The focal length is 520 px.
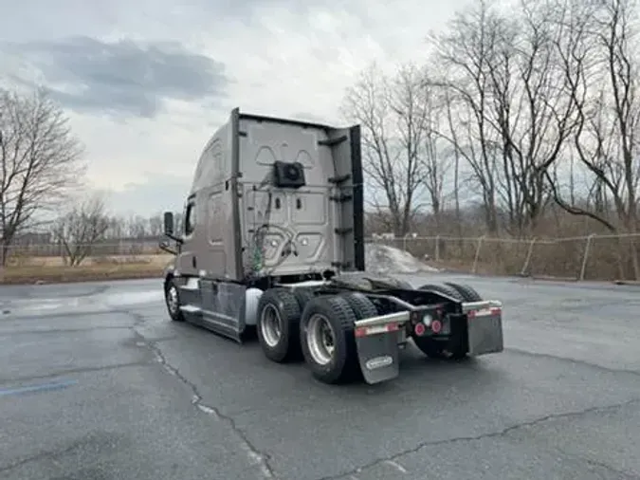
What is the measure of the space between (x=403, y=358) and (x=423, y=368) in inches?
22.9

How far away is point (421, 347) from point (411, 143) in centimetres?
3648

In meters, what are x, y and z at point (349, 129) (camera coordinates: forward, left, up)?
(8.15, -0.46, 1.72)

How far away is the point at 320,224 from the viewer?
8.25 m

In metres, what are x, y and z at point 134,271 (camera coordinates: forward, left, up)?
(26.36, 9.38, -1.60)

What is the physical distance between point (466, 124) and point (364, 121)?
10.4m

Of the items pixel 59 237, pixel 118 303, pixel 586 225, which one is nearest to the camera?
pixel 118 303

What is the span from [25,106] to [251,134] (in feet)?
105

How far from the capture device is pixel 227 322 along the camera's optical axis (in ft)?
25.4

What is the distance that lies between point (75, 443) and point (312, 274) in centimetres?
471

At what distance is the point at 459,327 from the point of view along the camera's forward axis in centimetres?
575

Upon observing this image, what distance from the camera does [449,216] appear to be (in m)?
38.1

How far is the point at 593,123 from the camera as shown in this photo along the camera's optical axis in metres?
26.0

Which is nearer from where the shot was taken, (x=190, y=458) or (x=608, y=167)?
(x=190, y=458)

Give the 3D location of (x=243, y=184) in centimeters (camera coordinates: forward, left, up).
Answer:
(754, 111, 80)

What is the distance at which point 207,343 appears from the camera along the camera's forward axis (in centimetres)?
772

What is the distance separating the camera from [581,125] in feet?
86.4

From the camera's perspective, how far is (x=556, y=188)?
89.2 ft

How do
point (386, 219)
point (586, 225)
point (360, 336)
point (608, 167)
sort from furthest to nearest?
point (386, 219), point (608, 167), point (586, 225), point (360, 336)

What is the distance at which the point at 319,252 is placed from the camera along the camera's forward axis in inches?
325

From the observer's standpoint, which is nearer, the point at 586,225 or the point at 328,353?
the point at 328,353

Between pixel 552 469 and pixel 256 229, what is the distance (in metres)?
5.26
